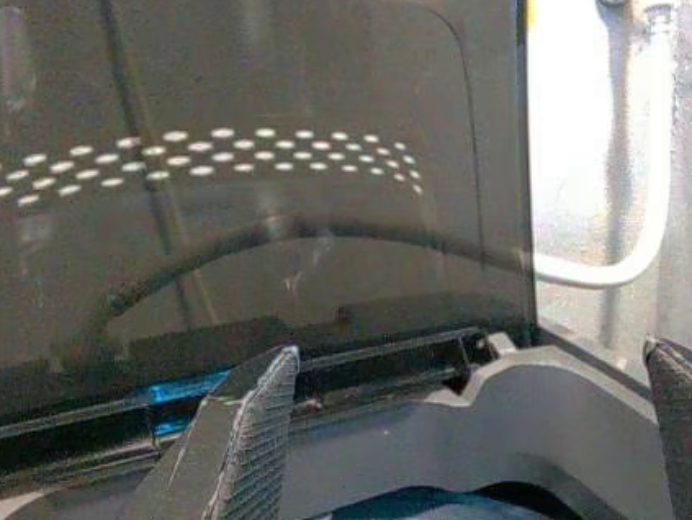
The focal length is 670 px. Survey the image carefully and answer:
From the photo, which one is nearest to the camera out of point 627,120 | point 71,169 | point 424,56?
point 71,169

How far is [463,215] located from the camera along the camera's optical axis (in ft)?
1.419

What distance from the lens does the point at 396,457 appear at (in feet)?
1.366

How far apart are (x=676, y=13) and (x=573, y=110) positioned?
6.41 inches

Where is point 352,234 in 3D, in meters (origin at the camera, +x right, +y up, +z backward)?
(0.004, 0.015, -0.407)

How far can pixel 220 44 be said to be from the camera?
0.350m

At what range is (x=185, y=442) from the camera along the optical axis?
0.282ft

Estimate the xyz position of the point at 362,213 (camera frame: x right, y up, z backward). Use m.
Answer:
(0.010, 0.028, -0.406)

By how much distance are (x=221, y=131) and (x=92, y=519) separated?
0.695 feet

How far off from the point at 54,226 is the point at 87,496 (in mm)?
137

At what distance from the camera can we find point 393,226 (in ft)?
1.364

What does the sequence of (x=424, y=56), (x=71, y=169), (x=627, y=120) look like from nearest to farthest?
(x=71, y=169)
(x=424, y=56)
(x=627, y=120)

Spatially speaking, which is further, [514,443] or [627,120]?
[627,120]

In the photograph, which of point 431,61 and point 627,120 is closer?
point 431,61

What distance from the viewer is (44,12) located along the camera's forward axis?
0.318 metres

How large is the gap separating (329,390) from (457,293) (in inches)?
4.38

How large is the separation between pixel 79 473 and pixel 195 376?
3.08 inches

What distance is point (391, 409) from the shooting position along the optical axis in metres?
0.402

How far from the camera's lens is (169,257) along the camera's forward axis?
368 mm

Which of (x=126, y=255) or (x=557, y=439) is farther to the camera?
(x=557, y=439)

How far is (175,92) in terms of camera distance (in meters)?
0.348

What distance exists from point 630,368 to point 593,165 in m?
0.334

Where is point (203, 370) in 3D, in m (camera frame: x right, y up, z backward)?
(-0.082, -0.064, -0.392)
